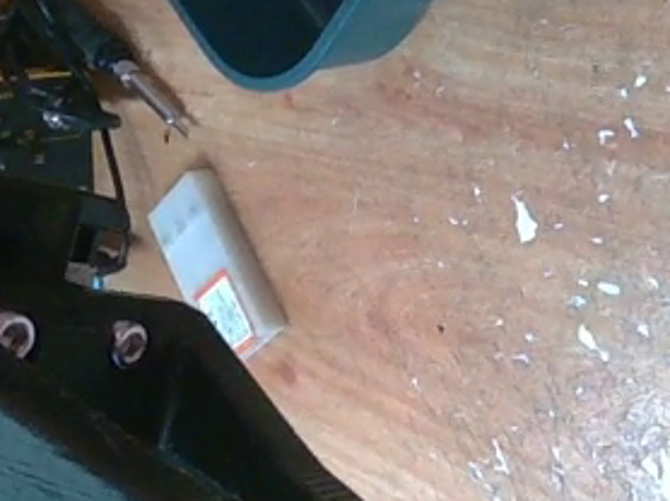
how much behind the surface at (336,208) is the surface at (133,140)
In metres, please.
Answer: 0.111 meters
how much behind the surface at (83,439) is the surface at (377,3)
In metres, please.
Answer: 0.239 meters
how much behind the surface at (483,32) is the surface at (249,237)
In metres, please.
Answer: 0.123 meters
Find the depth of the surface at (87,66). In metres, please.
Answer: 0.561 meters
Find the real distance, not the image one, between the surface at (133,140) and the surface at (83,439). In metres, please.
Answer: 0.476 meters
